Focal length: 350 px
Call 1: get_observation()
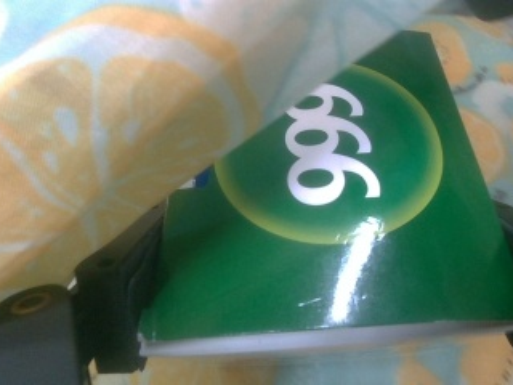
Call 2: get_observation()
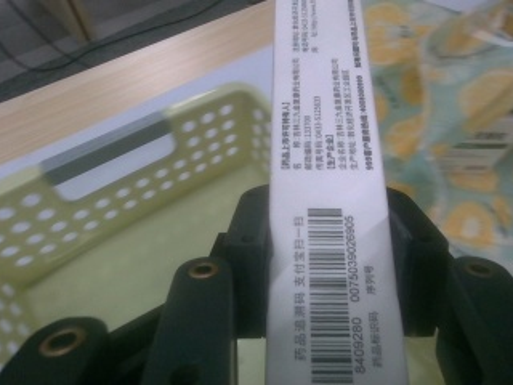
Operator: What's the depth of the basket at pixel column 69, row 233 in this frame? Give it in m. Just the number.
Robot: 0.254
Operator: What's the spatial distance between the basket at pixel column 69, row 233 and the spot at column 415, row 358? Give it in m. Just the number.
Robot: 0.253
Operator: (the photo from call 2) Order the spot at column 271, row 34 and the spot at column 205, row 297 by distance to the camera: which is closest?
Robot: spot at column 205, row 297
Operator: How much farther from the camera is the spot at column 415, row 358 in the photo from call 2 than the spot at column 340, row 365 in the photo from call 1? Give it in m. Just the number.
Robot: 0.099
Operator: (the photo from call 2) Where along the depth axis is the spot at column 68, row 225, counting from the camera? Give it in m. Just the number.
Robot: 0.248
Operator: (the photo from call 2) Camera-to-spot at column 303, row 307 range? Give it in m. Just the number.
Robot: 0.077
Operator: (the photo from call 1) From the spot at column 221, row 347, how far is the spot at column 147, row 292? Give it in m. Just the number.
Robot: 0.017
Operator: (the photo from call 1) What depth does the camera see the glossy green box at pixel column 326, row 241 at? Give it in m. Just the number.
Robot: 0.066
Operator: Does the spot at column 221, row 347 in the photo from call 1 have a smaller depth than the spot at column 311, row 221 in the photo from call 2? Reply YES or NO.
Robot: YES
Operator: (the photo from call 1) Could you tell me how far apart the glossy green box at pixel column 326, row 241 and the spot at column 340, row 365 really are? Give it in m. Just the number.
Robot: 0.084
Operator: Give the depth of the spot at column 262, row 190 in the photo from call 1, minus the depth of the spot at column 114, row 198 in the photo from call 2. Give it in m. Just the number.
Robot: -0.184
